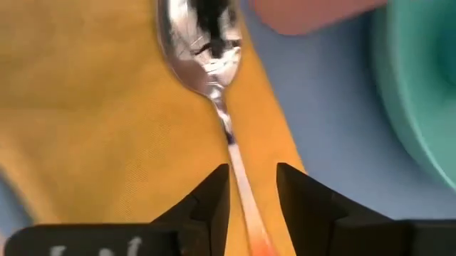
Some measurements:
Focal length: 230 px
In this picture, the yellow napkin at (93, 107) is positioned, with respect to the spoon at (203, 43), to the left.
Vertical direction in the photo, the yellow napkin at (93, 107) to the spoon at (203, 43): up.
